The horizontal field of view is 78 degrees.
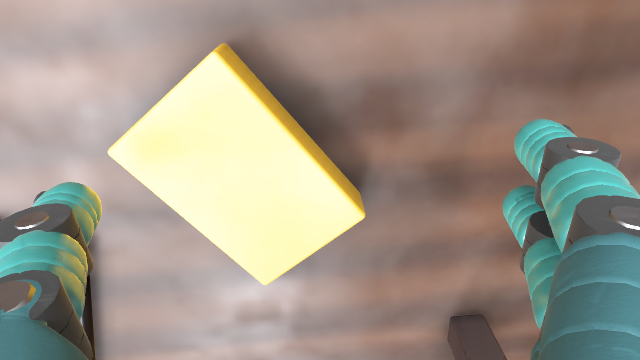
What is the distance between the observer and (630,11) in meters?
0.16

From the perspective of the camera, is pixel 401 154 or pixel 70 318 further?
pixel 401 154

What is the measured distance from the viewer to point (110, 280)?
8.16 inches

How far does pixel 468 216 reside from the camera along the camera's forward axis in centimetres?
19.7

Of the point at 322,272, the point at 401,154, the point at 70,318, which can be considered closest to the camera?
the point at 70,318

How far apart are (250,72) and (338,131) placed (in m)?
0.04

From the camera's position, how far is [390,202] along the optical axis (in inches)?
7.55

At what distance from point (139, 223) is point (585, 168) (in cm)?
18.1

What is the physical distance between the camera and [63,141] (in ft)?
0.56

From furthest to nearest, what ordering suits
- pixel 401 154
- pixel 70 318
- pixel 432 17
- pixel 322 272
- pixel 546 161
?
pixel 322 272
pixel 401 154
pixel 432 17
pixel 546 161
pixel 70 318

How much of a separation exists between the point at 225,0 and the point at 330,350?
0.20 metres

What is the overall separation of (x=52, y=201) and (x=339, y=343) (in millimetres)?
177

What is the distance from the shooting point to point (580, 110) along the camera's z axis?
0.17 metres

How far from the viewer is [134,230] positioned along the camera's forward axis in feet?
0.64

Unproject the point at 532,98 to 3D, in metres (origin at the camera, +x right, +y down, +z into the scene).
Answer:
(0.092, -0.035, 0.170)

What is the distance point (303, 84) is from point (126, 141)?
7.2 cm

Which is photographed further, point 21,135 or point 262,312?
point 262,312

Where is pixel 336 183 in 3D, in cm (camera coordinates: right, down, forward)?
(0.7, 0.1, 16.2)

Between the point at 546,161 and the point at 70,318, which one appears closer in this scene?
the point at 70,318

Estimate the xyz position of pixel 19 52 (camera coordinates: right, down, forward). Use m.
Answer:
(-0.117, -0.050, 0.154)

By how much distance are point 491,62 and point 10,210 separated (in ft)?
0.74

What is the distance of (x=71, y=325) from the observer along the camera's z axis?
0.260 feet

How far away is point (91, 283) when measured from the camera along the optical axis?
20.8cm
